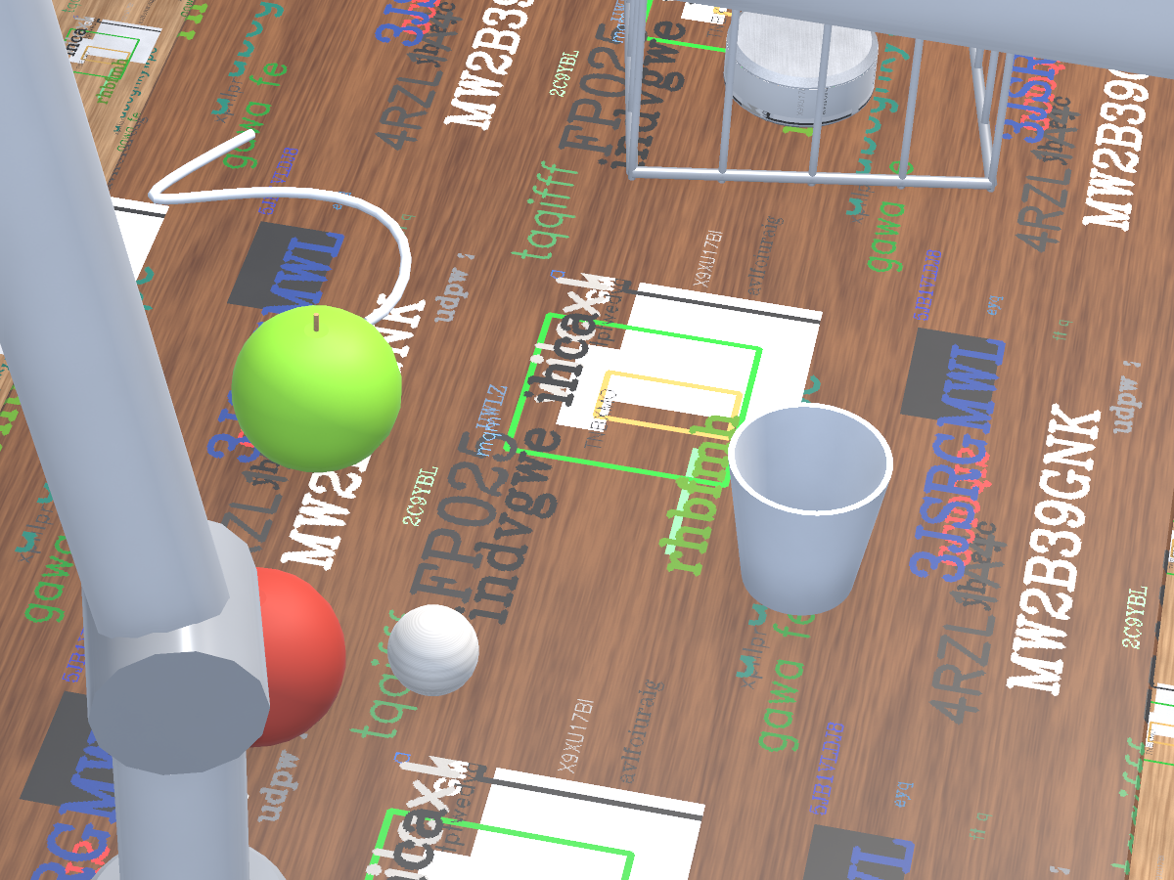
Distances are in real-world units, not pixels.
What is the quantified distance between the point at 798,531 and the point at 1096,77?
1.610 feet

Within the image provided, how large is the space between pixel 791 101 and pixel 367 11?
25.9 cm

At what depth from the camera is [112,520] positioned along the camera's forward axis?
4.716ft

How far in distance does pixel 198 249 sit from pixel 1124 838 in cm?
60.2

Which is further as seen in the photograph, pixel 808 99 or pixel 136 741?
pixel 808 99

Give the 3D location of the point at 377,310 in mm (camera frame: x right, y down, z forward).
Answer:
(-109, -68, 1976)

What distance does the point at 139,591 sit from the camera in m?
1.465

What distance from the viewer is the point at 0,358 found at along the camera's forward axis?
10.708ft

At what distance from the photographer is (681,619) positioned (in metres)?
1.827

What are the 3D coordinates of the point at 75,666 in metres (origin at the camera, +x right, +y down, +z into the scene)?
(-0.241, 0.107, 1.787)

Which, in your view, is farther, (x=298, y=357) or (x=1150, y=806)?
(x=1150, y=806)

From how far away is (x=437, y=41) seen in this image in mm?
2157

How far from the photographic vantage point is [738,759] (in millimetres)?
1762

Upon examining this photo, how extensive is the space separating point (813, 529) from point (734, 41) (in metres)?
0.343

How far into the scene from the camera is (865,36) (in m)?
2.119

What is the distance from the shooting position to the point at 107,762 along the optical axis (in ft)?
5.721
